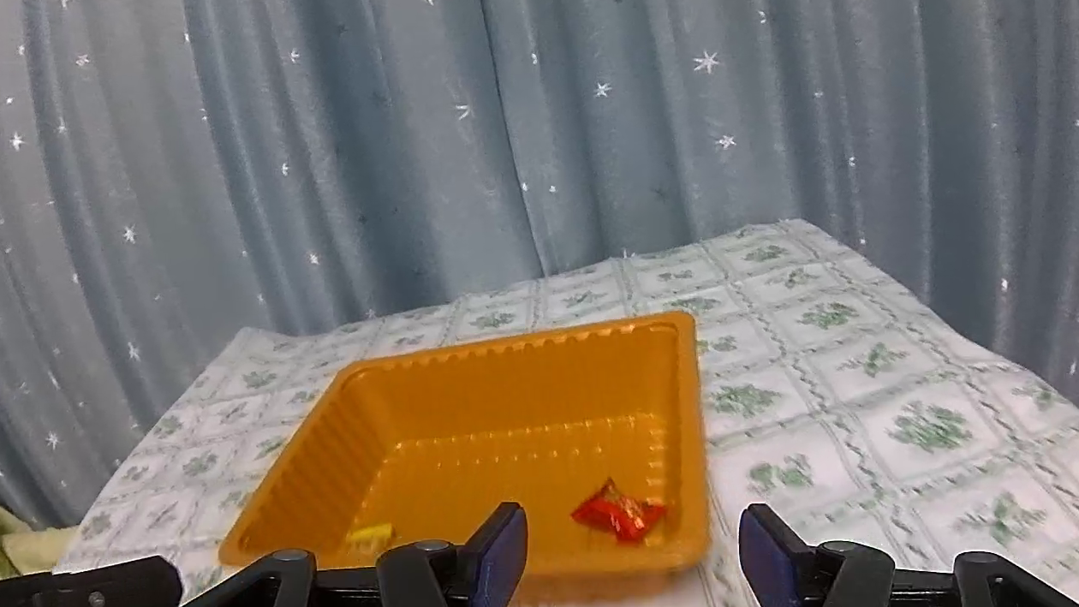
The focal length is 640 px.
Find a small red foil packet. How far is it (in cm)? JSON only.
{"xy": [613, 511], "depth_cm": 34.7}
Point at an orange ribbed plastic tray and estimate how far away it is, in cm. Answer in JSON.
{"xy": [413, 445], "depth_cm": 47.1}
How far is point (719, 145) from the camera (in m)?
0.747
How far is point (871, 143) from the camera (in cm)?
82.1
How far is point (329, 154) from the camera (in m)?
0.721
